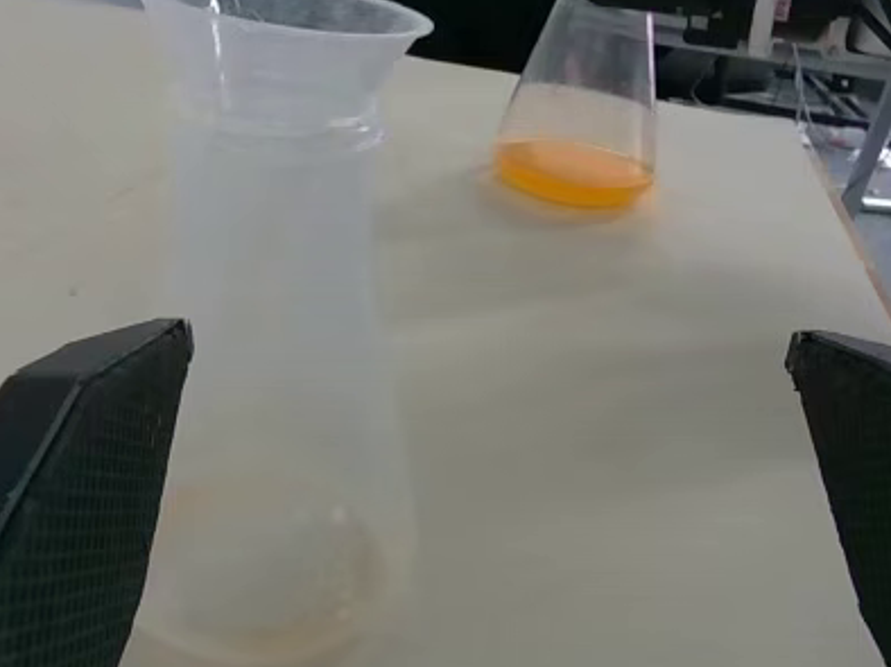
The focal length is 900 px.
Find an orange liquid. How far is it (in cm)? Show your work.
Pixel: (573, 172)
Edge pixels: (497, 158), (645, 188)
Size in the image = sqrt((645 - 497)**2 + (188 - 158)**2) = 151 px
Actual size ~ 8.2 cm
Distance = focal length * actual size / size in the image = 900 * 8.2 / 151 = 48.9 cm
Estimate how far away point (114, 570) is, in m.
0.076
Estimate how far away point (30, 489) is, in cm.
6.3
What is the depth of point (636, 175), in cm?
47.5
